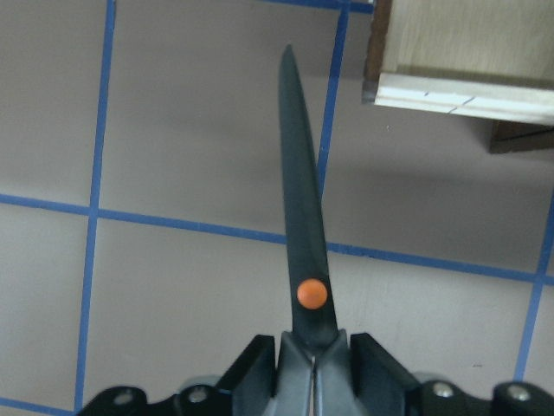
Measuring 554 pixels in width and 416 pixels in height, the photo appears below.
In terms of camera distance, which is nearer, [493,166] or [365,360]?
[365,360]

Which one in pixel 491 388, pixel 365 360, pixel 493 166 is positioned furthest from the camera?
pixel 491 388

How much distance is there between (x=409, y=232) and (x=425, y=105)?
0.486 feet

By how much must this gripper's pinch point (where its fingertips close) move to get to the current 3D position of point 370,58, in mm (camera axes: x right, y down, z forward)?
(44, -151, 88)

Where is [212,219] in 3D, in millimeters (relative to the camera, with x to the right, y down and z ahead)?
(-73, 13, 429)

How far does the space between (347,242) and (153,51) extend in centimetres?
28.3

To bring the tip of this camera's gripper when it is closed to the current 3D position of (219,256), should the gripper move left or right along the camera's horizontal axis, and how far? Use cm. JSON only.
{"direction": "left", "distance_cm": 7.8}

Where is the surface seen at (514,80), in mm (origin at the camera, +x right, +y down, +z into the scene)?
(146, -79, 249)

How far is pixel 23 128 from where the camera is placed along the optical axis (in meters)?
0.433

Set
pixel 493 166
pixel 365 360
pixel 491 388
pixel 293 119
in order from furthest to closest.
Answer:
pixel 491 388, pixel 493 166, pixel 293 119, pixel 365 360

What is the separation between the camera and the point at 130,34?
41.5 centimetres

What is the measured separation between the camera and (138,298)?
44.4cm

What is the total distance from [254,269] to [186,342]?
0.115 meters

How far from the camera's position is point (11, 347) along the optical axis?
1.514 ft

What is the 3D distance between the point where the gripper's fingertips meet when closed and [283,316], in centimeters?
28.1

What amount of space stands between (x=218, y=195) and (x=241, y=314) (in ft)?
0.433

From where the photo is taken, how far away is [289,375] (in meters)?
0.144

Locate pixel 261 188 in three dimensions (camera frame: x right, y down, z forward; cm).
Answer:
(-2.0, -2.0, 42.2)

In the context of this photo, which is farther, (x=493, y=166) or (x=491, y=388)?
(x=491, y=388)

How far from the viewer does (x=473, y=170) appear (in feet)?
1.327

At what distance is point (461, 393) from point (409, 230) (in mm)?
322

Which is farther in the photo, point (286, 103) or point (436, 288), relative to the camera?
point (436, 288)

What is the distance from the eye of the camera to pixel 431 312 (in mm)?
423

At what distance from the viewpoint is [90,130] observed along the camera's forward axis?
42.8 centimetres

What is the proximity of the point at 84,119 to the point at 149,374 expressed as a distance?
291 mm

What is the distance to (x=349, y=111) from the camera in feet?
1.336

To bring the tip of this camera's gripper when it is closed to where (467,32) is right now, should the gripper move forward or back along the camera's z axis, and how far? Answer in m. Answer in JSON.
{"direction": "forward", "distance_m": 0.093}
